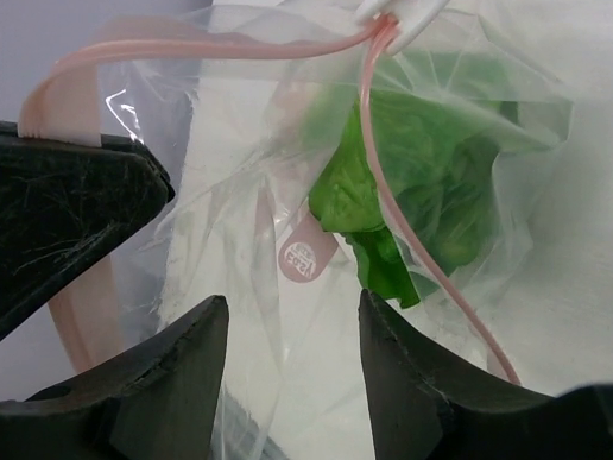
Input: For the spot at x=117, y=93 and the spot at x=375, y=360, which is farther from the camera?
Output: spot at x=117, y=93
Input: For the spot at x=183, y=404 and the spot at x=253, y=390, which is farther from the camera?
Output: spot at x=253, y=390
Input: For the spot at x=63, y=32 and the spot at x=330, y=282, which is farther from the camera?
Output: spot at x=63, y=32
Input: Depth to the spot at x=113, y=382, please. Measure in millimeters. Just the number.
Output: 80
